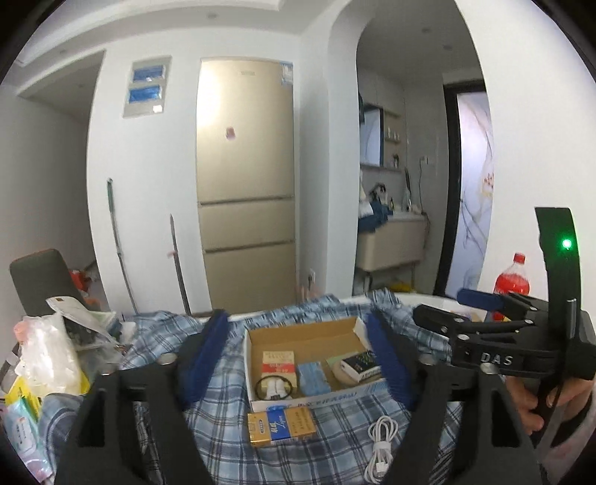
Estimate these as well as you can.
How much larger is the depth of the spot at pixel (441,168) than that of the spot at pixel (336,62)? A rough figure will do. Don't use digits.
Sixty centimetres.
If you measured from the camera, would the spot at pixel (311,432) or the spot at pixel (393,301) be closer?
The spot at pixel (311,432).
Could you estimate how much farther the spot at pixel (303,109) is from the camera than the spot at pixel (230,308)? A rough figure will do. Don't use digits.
Twenty-six centimetres.
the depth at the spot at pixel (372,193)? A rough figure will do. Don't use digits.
One hundred ninety-nine centimetres.
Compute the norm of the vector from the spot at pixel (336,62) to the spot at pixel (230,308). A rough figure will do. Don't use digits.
One hundred seventy-three centimetres.
